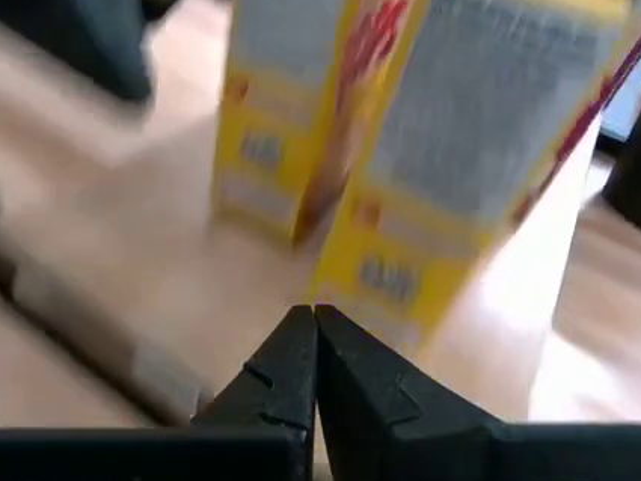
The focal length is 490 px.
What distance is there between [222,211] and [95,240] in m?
0.05

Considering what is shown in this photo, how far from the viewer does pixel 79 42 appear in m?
0.14

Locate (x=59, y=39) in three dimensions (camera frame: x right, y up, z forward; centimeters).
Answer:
(-7.7, 5.9, 13.7)

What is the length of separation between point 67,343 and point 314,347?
0.494ft

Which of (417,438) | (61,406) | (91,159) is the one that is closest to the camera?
(417,438)

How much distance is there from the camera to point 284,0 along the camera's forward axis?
15.2 centimetres

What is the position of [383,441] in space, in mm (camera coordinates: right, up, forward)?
(7, -24, 60)

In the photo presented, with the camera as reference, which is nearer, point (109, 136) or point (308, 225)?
point (308, 225)

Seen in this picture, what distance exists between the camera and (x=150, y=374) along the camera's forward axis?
165mm

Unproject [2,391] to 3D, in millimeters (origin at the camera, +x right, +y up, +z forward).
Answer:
(-124, -59, 178)

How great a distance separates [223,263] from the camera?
195 millimetres

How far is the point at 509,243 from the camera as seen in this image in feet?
0.81

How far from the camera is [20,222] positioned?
18.4 cm

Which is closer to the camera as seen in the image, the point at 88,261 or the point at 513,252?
the point at 88,261

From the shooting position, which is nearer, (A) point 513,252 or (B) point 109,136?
(A) point 513,252

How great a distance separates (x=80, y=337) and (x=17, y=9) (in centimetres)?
11.6

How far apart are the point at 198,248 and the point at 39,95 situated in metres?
0.24

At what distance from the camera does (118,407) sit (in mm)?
184

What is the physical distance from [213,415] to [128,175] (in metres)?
0.19

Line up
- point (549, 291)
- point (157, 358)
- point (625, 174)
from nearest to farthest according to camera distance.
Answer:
point (157, 358) → point (549, 291) → point (625, 174)

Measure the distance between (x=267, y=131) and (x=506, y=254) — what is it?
0.13 meters

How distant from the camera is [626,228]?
0.37m

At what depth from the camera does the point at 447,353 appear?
0.18 metres
